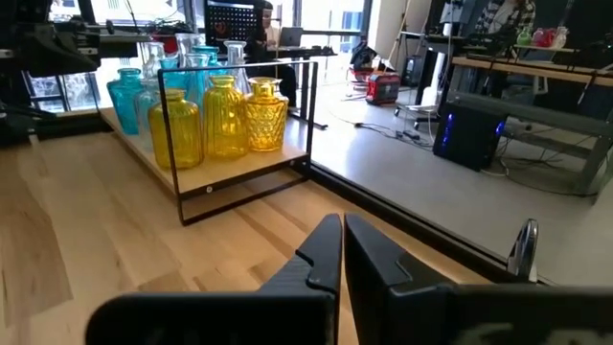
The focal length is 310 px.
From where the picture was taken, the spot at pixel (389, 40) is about 5.5 m away.
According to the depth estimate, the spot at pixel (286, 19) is 4.0 m from the camera.
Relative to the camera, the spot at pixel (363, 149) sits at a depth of 3.1 m.
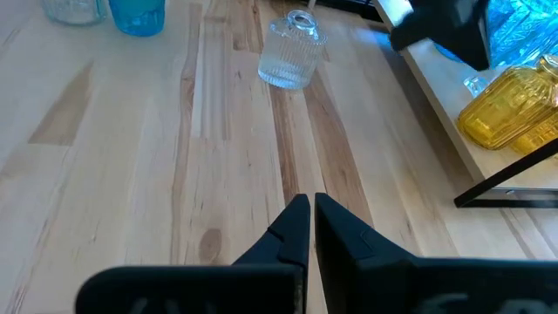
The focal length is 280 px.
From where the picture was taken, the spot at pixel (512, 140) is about 0.3 m away.
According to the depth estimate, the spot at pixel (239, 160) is 0.3 m from the camera.
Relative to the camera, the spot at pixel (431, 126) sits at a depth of 0.4 m.
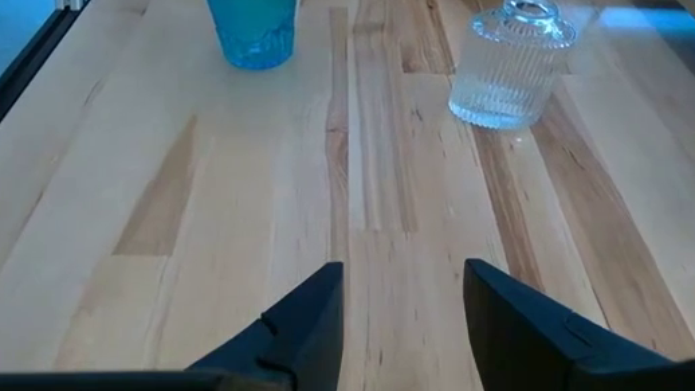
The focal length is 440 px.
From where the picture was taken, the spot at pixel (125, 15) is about 0.4 m away.
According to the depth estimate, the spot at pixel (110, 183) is 0.3 m from the camera.
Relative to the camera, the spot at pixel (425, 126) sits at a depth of 0.3 m.
